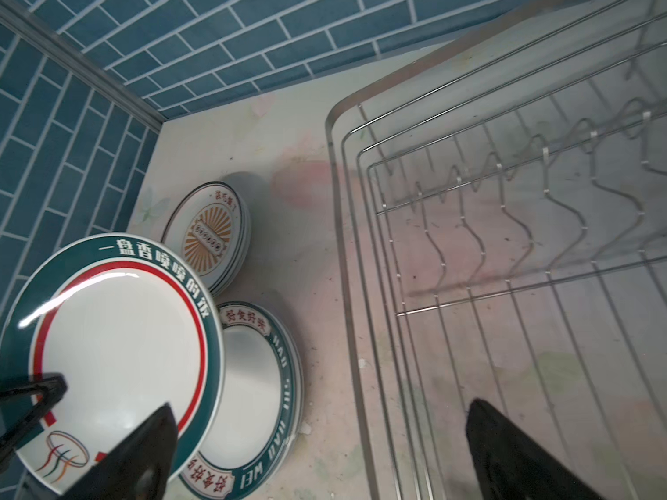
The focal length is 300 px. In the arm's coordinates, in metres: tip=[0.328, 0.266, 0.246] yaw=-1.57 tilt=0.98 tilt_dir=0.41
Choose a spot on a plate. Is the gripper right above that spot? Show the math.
Plate: at (113, 318)
Where the gripper would land: (440, 393)
Gap right in the picture ≈ -0.223 m
Gap up in the picture ≈ 0.058 m
Picture right, in the arm's axes = (cos(yaw), sin(yaw)) = (cos(-1.57), sin(-1.57)) = (0.001, -1.000)
Picture up, in the arm's axes = (-sin(yaw), cos(yaw)) = (1.000, 0.001)
Move = gap right × picture right + gap up × picture up = -0.223 × (0.001, -1.000) + 0.058 × (1.000, 0.001) = (0.058, 0.223) m
Target = tip + move = (0.328, 0.266) + (0.058, 0.223) = (0.386, 0.489) m
Length of the move = √(0.058² + 0.223²) = 0.230 m
Lined up (within 0.02 m)? 0.230 ≥ 0.02, so no
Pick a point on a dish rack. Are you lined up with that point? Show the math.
Dish rack: at (532, 162)
Where the gripper would land: (440, 393)
Gap right in the picture ≈ 0.122 m
Gap up in the picture ≈ 0.202 m
Picture right, in the arm's axes = (cos(yaw), sin(yaw)) = (cos(-1.57), sin(-1.57)) = (0.001, -1.000)
Picture up, in the arm's axes = (-sin(yaw), cos(yaw)) = (1.000, 0.001)
Move = gap right × picture right + gap up × picture up = 0.122 × (0.001, -1.000) + 0.202 × (1.000, 0.001) = (0.202, -0.122) m
Target = tip + move = (0.328, 0.266) + (0.202, -0.122) = (0.530, 0.144) m
Length of the move = √(0.202² + (-0.122)²) = 0.236 m
Lined up (within 0.02 m)? 0.236 ≥ 0.02, so no
